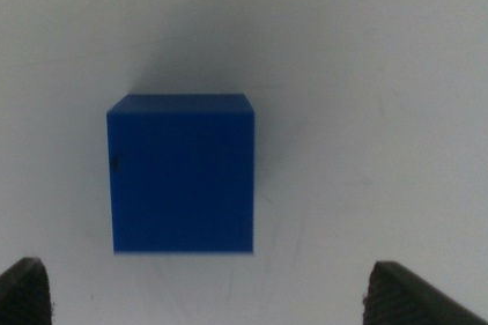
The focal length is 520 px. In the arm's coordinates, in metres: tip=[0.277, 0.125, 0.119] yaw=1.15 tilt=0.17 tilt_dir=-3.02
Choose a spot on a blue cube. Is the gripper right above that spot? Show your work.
Blue cube: pixel (182, 135)
Where the gripper would land: (214, 214)
Error right in the picture ~ -0.011 m
Error up in the picture ~ 0.027 m
Picture right, in the arm's axes = (cos(yaw), sin(yaw)) = (cos(1.15), sin(1.15)) = (0.408, 0.913)
Picture up, in the arm's axes = (-sin(yaw), cos(yaw)) = (-0.913, 0.408)
Move = error right * picture right + error up * picture up = -0.011 * (0.408, 0.913) + 0.027 * (-0.913, 0.408) = (-0.029, 0.001) m
New position = tip + move = (0.277, 0.125) + (-0.029, 0.001) = (0.248, 0.126) m
Distance to move = sqrt((-0.029)**2 + 0.001**2) = 0.029 m
Lined up (within 0.02 m)? 0.029 >= 0.02, so no
